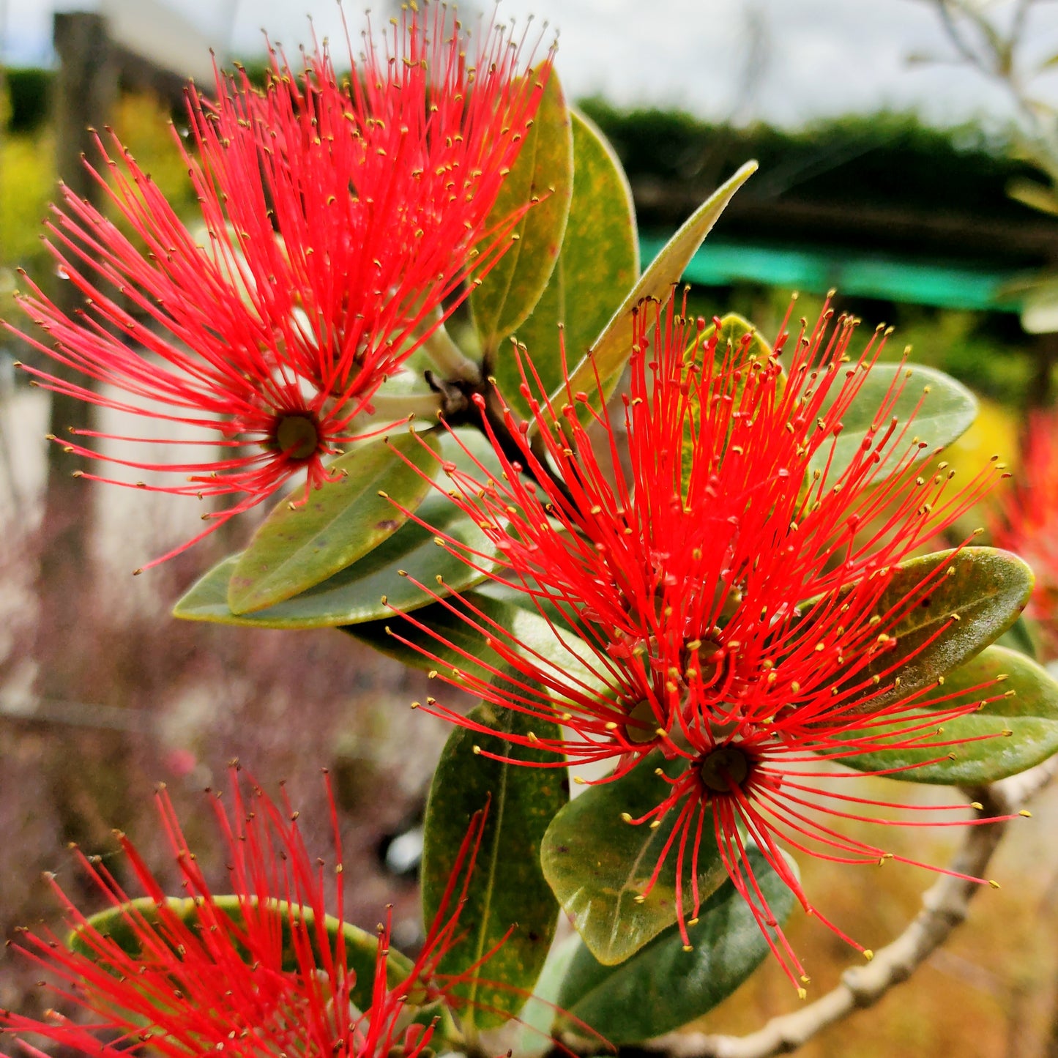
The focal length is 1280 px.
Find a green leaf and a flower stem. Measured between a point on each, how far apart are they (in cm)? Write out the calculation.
Green leaf: at (232, 909), depth ~ 16.1 cm
Flower stem: at (404, 406), depth ~ 16.1 cm
Gap across the image ~ 6.7 cm
Depth gap = 16.1 - 16.1 = 0.0 cm
Total distance = sqrt(gap across the image**2 + depth gap**2) = sqrt(6.7**2 + 0.0**2) = 6.7 cm
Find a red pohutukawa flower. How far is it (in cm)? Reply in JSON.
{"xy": [720, 586], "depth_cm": 15.1}
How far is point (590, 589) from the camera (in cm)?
14.8
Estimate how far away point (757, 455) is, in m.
0.148
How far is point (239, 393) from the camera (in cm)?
16.0
